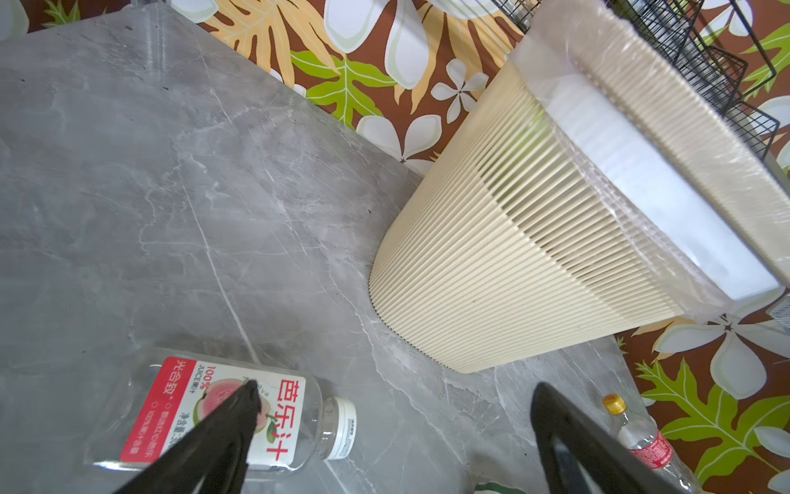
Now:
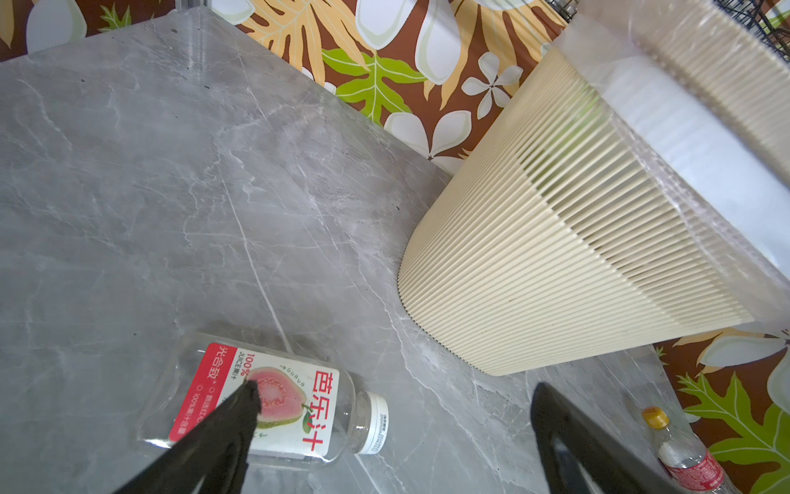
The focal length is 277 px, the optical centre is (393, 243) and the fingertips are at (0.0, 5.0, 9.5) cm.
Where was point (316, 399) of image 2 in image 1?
[281, 408]
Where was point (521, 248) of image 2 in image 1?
[482, 251]
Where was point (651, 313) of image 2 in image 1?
[599, 309]
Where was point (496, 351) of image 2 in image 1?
[465, 349]
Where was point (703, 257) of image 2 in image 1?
[638, 258]
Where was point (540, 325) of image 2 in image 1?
[503, 323]
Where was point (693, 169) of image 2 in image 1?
[624, 179]
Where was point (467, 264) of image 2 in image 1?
[433, 266]
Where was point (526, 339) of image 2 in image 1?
[492, 336]
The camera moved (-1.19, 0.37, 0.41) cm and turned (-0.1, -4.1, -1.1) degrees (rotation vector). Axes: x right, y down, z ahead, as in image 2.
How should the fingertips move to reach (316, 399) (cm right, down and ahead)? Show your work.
Same point in image 1: (281, 408)
Lens distortion: small
With the camera's turn undone = (281, 408) rotated by (0.1, 4.1, 1.1) degrees = (301, 401)
Shift in x = 301 − 316 = -15 px
Pixels from centre = 301 − 393 = -92 px
Depth = (focal length × move right − pixels from centre × move ahead) / shift = (277 × (-1.19) − (-92) × 0.41) / (-15) = (-329.63 − (-37.72)) / (-15) = -291.91 / (-15) = 19.5 cm
Right of the camera ≈ -5.4 cm
Down from the camera ≈ 10.3 cm
From the fingertips = (right, down, depth) − fingertips = (-5.4, 10.3, 19.5) − (0.0, 5.0, 9.5) = (-5.4, 5.3, 10.0) cm
If I closed now, would that point be between the fingertips? no
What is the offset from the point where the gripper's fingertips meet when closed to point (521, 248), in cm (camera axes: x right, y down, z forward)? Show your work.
Same point in image 1: (482, 251)
Lens distortion: small
With the camera's turn undone = (482, 251) rotated by (0.1, 4.1, 1.1) degrees = (504, 253)
Shift in x = 504 − 521 = -17 px
Pixels from centre = 504 − 393 = 111 px
Depth = (focal length × move right − pixels from centre × move ahead) / shift = (277 × (-1.19) − 111 × 0.41) / (-17) = (-329.63 − 45.51) / (-17) = -375.14 / (-17) = 22.1 cm
Right of the camera = (x − centre x) × depth / focal length = (521 − 393) × 22.1 / 277 = 10.2 cm
Down from the camera = (y − centre y) × depth / focal length = (248 − 243) × 22.1 / 277 = 0.4 cm
From the fingertips = (right, down, depth) − fingertips = (10.2, 0.4, 22.1) − (0.0, 5.0, 9.5) = (10.2, -4.6, 12.6) cm
If I closed now, would that point be between the fingertips? no
